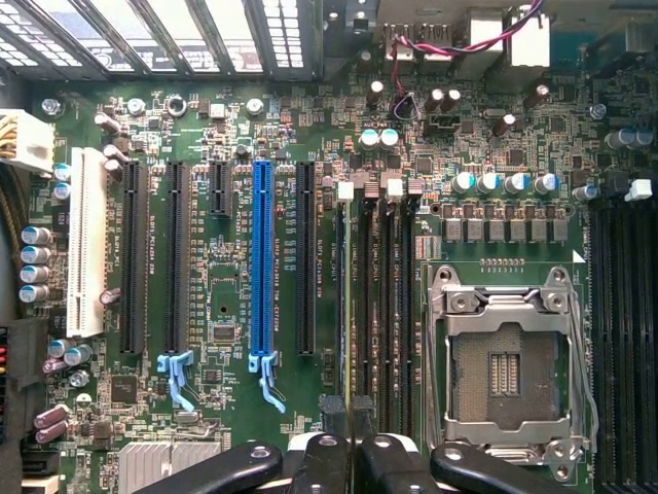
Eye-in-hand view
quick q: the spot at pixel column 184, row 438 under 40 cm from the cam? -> Yes
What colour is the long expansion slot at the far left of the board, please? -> The long expansion slot at the far left is white.
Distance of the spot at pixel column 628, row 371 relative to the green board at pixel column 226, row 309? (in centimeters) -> 19.7
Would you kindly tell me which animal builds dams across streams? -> The beaver
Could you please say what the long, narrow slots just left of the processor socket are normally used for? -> Holding memory modules
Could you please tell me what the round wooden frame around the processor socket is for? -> The frame around the processor socket is actually metal and roughly square, and it holds a processor in place.
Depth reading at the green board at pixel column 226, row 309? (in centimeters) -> 19.5
